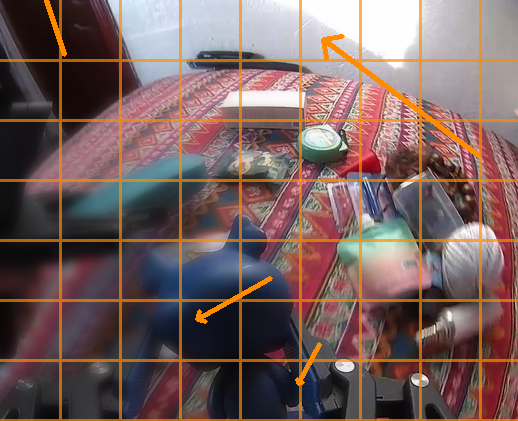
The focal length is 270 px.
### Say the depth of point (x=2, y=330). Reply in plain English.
Approximately 10.4 centimeters.

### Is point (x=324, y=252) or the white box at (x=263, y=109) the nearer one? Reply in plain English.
Pretty sure it's point (x=324, y=252).

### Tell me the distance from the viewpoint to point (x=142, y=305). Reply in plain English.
21.0 centimeters or so.

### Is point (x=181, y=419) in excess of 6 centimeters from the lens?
Yes

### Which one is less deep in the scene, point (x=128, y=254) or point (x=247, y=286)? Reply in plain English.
Should be point (x=247, y=286).

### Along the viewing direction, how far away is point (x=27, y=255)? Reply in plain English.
About 10.7 centimeters from the camera.

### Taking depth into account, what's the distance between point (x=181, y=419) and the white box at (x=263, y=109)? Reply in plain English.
Close to 36.1 centimeters.

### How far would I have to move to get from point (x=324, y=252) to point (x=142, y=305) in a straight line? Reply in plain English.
My estimate is 17.0 centimeters.

